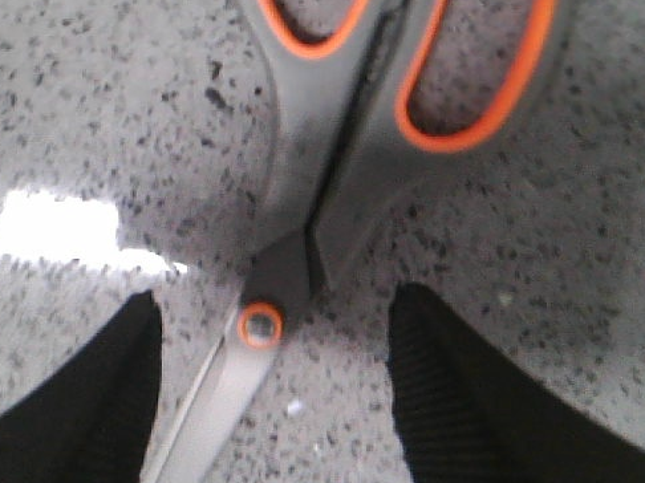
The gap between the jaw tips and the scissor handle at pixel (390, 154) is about 48 mm.
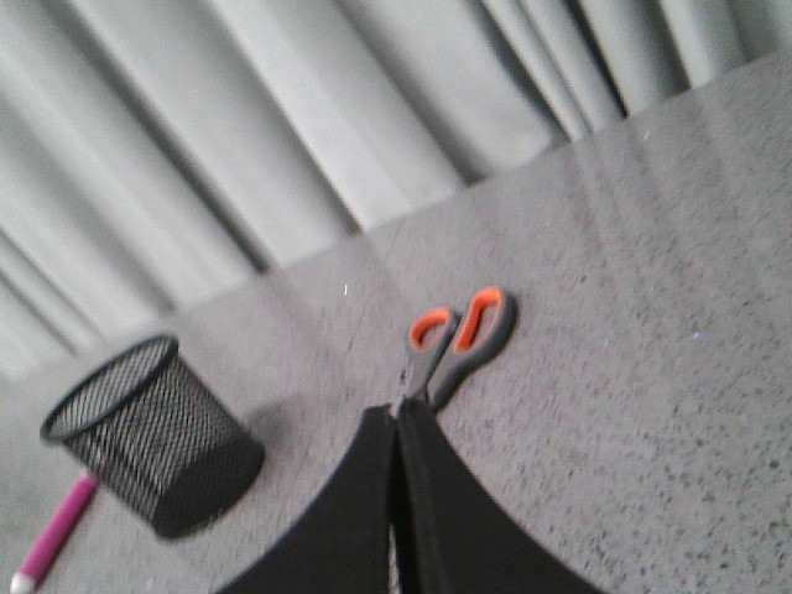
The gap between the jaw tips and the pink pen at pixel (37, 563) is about 405 mm.
